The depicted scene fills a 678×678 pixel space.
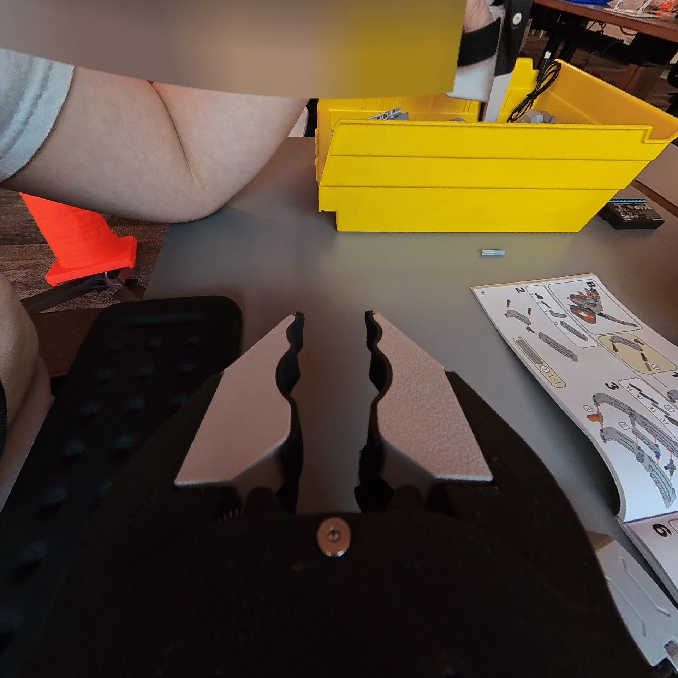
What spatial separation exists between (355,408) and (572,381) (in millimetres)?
147

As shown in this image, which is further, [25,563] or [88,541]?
[25,563]

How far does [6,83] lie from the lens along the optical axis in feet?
0.504

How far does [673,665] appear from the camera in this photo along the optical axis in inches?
4.17

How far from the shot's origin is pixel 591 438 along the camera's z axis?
0.163 m

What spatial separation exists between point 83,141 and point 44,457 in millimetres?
202

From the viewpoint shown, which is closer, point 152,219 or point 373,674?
point 373,674

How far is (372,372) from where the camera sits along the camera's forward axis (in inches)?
4.43

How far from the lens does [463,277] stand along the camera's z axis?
26.4 cm

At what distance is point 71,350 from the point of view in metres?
0.300

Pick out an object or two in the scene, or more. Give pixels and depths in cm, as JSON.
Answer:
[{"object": "yellow bin", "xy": [477, 176], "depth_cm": 24.9}, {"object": "printed booklet", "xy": [594, 370], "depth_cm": 19.7}]

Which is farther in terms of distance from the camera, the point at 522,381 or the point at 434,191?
the point at 434,191

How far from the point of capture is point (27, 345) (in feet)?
0.568

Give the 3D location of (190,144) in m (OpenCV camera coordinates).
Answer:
(-0.124, -0.163, 0.238)

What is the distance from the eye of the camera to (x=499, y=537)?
0.175 ft

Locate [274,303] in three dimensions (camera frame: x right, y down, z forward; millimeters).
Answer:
(-53, -29, 236)

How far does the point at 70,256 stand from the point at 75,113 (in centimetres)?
121.3

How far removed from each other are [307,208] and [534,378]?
0.275 m
